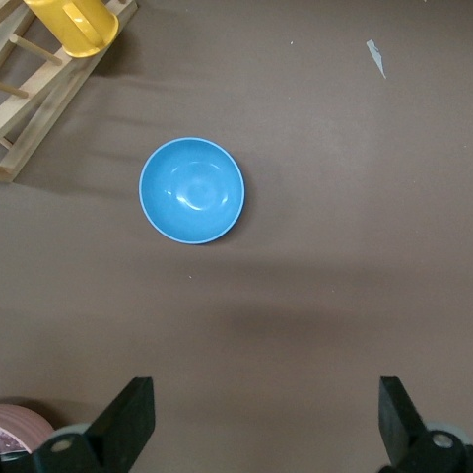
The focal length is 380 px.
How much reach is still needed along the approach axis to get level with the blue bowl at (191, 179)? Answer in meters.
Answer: 0.366 m
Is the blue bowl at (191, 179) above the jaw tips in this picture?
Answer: yes
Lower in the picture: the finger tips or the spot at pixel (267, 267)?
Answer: the finger tips
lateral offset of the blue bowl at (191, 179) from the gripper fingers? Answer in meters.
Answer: 0.127 m left
